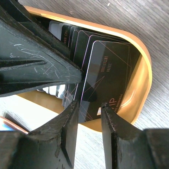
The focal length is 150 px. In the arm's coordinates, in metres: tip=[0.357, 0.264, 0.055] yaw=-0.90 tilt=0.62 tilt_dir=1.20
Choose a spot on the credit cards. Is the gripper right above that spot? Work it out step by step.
Credit cards: at (110, 67)
Going straight down, the gripper lands at: (89, 104)
Error right in the image ≈ 0.018 m
Error up in the image ≈ 0.037 m
Image right, in the arm's axes = (cos(yaw), sin(yaw)) = (cos(-0.90), sin(-0.90)) = (0.622, -0.783)
Image up, in the arm's axes = (-sin(yaw), cos(yaw)) = (0.783, 0.622)
Move = error right * image right + error up * image up = 0.018 * (0.622, -0.783) + 0.037 * (0.783, 0.622) = (0.040, 0.009) m
New position = tip + move = (0.357, 0.264) + (0.040, 0.009) = (0.397, 0.273) m
Length of the move = sqrt(0.040^2 + 0.009^2) = 0.041 m
Lined up (within 0.02 m)? 0.041 >= 0.02, so no
